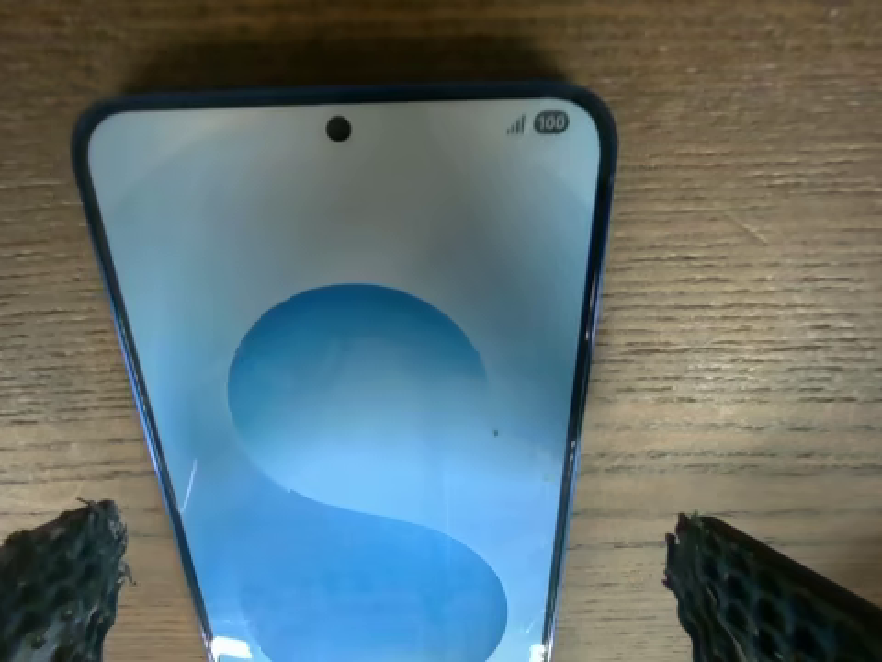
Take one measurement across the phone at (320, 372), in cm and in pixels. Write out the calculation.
Real size ≈ 7.6 cm
Endpoints: (129, 372), (587, 372)
Apparent size = 587 - 129 = 458 px
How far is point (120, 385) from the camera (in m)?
0.110
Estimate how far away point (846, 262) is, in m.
0.100
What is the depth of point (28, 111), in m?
0.088
